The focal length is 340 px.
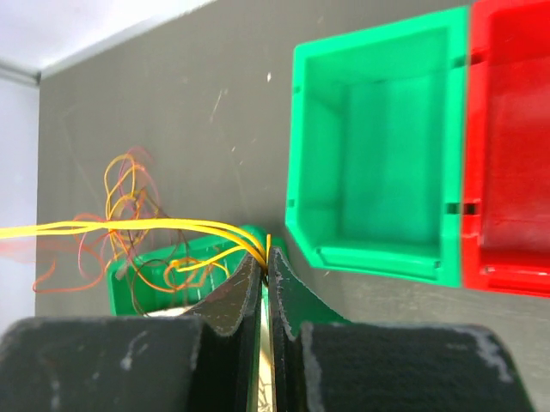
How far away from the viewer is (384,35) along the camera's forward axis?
0.226 m

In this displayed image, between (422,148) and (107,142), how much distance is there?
0.472m

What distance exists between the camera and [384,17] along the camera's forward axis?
0.305 meters

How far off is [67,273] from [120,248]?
168 millimetres

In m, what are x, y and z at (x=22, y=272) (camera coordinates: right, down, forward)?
(-0.525, 0.133, 0.692)

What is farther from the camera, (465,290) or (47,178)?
(47,178)

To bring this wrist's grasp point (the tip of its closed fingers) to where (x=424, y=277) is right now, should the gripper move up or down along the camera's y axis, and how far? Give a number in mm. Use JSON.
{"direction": "down", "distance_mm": 31}

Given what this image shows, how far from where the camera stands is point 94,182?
55.5 cm

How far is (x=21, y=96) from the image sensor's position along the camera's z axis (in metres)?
0.710

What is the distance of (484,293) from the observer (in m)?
0.257

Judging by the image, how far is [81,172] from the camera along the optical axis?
1.897ft

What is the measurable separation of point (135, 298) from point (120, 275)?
0.036 m

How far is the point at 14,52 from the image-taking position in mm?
638

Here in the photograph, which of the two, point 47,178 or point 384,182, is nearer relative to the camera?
point 384,182

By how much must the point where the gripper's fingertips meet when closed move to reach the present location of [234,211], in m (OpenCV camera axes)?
(-0.044, -0.017, 0.243)

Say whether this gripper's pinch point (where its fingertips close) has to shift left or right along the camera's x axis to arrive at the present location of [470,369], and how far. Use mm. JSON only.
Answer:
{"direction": "right", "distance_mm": 22}

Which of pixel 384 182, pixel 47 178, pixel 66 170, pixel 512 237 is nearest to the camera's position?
pixel 512 237

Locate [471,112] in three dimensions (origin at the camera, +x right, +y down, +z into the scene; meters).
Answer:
(0.116, -0.057, 0.196)

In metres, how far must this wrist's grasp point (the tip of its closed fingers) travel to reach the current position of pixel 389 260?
0.141

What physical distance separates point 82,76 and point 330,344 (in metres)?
0.701

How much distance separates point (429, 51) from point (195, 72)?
29.7cm

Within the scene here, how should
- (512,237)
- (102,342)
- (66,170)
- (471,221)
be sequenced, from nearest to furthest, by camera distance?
(102,342) → (471,221) → (512,237) → (66,170)

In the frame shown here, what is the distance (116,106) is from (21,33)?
0.236 meters

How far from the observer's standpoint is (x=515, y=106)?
0.248 metres

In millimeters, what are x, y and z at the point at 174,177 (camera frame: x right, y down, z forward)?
(-133, -42, 448)

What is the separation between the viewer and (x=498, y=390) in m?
0.030

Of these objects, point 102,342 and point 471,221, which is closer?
point 102,342
